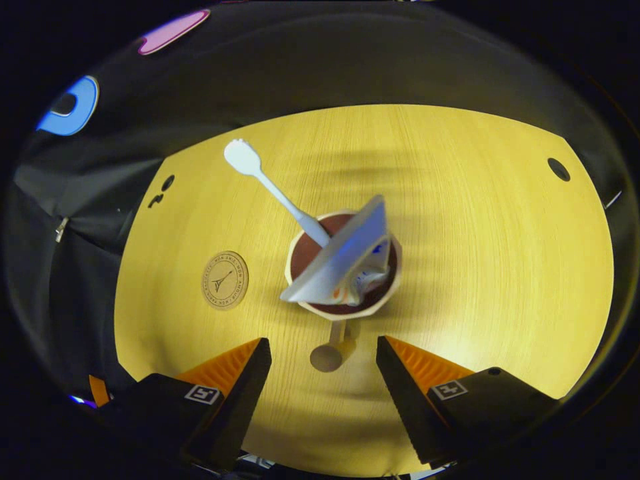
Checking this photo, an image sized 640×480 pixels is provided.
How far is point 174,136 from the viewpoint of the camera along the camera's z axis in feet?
1.303

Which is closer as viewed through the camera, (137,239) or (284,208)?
(284,208)

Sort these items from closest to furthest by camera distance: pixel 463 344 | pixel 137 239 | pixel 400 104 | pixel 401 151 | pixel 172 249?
pixel 463 344, pixel 401 151, pixel 400 104, pixel 172 249, pixel 137 239

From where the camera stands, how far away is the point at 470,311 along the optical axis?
17.2 centimetres

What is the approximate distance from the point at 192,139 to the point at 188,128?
0.204ft

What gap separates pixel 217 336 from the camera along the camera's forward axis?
0.828ft

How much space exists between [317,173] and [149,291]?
0.430 metres

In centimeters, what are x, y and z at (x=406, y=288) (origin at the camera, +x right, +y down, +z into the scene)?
(9.0, 5.7, 20.6)

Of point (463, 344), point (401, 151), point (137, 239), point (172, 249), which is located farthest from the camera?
point (137, 239)

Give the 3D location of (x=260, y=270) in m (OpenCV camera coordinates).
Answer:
(-0.078, 0.045, 0.268)

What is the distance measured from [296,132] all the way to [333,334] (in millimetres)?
375

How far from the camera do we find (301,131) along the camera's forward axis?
34.8cm

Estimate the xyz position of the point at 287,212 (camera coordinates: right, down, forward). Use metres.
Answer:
(-0.045, -0.043, 0.288)

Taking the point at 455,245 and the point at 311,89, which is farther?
the point at 311,89

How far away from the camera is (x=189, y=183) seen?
41.1 centimetres

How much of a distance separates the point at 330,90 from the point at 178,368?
62.4cm

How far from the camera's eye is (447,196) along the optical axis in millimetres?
225

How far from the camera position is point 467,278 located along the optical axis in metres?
0.186

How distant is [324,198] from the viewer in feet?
0.910

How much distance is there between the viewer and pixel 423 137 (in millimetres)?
266

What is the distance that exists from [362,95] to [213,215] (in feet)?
1.187

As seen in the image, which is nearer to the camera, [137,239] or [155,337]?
[155,337]

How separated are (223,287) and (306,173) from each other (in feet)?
0.737
